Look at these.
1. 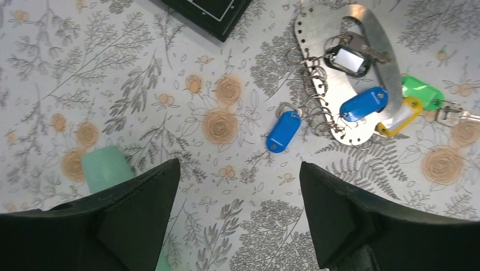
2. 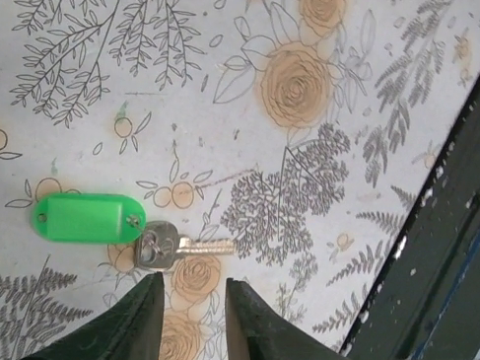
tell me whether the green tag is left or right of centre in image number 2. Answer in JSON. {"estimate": "left"}
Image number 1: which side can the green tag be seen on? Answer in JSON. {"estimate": "right"}
